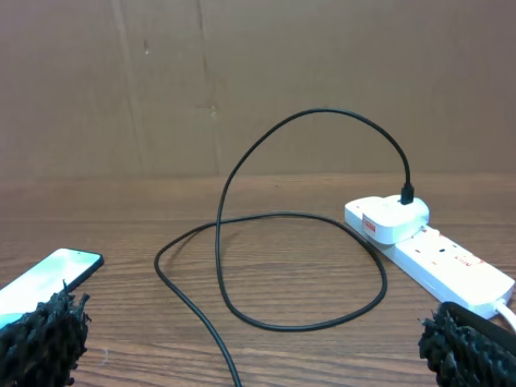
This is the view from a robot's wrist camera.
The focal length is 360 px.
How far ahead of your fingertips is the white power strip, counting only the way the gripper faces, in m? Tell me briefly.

Roughly 0.226 m ahead of the tips.

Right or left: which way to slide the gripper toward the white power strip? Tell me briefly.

Right, that's it.

